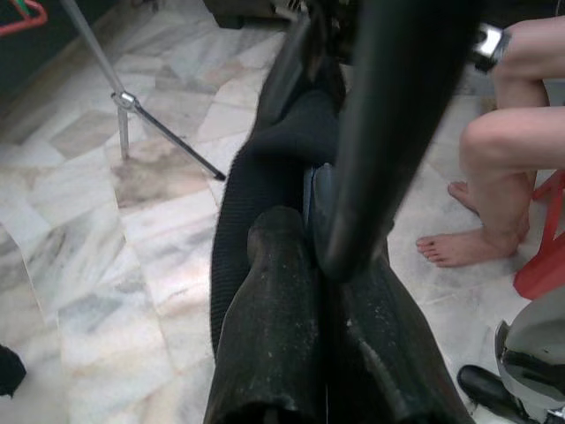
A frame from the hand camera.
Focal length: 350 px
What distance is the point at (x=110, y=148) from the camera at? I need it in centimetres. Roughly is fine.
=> Approximately 131 centimetres.
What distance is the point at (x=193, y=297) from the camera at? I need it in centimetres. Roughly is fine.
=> Approximately 93 centimetres.
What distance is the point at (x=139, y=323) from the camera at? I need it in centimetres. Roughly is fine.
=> Approximately 92 centimetres.
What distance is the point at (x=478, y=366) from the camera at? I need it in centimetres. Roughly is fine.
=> Approximately 73 centimetres.
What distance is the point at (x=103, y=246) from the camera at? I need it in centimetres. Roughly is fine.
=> Approximately 107 centimetres.
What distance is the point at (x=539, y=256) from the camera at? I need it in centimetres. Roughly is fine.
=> Approximately 78 centimetres.
